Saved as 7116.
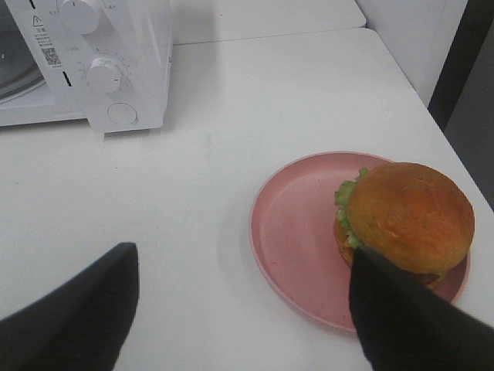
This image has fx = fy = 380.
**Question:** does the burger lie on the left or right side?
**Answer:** right

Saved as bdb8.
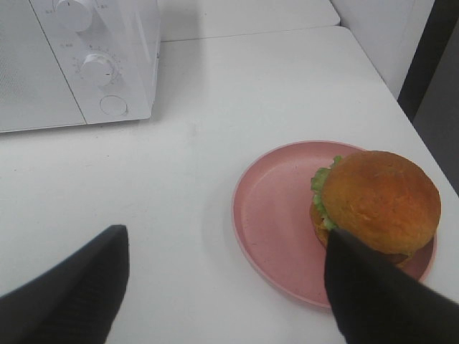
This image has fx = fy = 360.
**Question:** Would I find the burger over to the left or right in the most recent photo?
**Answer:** right

